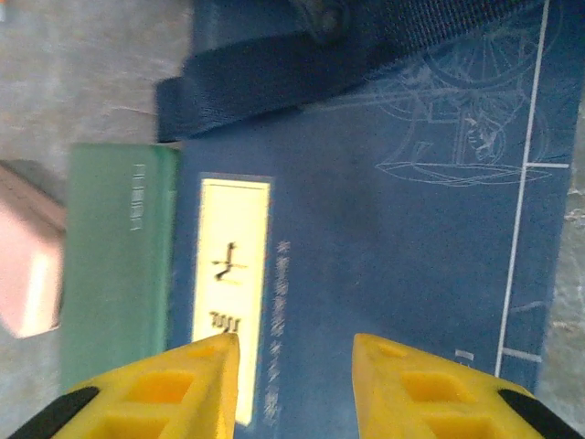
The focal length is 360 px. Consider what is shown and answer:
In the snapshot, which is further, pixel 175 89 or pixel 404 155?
pixel 175 89

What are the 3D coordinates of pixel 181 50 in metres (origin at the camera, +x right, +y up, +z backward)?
(-0.054, 0.078, -0.168)

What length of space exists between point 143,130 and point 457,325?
167mm

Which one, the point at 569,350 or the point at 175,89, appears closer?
the point at 569,350

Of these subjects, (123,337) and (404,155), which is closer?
(404,155)

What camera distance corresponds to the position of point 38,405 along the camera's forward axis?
25.2 centimetres

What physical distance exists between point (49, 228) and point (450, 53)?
209 millimetres

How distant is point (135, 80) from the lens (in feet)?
0.609

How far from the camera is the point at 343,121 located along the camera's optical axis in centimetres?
11.9

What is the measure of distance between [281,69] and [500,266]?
0.293ft

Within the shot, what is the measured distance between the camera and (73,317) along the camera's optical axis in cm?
17.5

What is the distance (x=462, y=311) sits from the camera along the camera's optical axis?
0.103 meters

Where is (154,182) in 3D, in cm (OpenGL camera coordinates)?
(-5.9, 1.4, -14.8)

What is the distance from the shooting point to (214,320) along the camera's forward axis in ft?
0.478

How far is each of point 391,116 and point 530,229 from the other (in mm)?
50

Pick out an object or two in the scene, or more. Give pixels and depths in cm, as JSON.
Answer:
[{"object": "strap", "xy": [265, 81], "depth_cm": 11.9}, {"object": "navy booklet", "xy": [392, 238], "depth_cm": 11.3}]

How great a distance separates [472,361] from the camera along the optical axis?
4.05 inches

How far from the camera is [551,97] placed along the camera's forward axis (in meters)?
0.090
